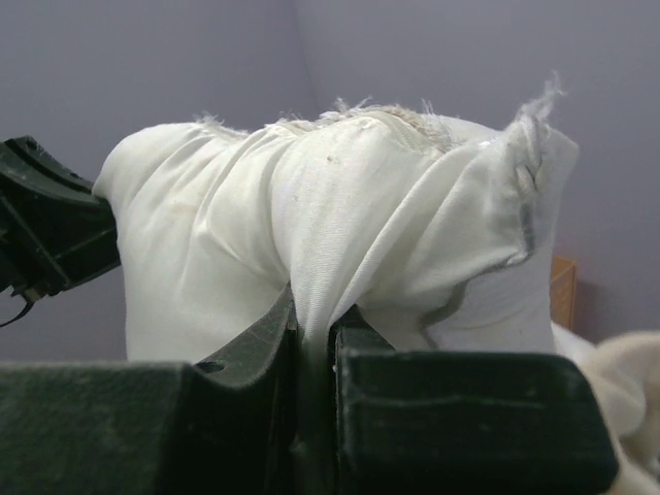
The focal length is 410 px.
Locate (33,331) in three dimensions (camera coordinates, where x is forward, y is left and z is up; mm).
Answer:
(590, 448, -128)

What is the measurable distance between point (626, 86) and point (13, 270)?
2.068ft

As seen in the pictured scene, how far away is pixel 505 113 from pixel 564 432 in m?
0.65

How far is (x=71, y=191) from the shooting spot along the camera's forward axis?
0.26 m

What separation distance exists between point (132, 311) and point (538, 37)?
574mm

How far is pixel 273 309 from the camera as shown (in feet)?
0.36

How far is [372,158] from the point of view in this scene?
0.12m

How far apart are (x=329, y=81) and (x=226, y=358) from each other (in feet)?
2.67

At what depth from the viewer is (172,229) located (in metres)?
0.18

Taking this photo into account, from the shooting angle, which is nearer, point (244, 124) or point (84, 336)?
point (84, 336)

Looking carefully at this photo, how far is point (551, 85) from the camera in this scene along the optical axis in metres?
0.54

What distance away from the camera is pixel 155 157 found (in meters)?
0.23

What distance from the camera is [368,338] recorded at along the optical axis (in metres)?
0.09

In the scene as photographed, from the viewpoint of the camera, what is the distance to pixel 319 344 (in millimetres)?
100

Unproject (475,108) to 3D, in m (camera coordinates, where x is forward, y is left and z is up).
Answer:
(0.629, -0.215, 0.211)

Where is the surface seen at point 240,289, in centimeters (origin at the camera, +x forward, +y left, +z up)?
(15.0, 3.6, -1.7)

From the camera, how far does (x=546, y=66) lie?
0.53 metres

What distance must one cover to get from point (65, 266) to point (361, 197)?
0.24 m

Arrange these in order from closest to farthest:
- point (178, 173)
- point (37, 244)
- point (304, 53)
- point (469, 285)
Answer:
point (469, 285)
point (178, 173)
point (37, 244)
point (304, 53)

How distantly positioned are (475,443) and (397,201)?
8.9 cm

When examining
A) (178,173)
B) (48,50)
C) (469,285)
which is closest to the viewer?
(469,285)

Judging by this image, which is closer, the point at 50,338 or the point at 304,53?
the point at 50,338

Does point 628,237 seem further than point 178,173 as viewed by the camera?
Yes
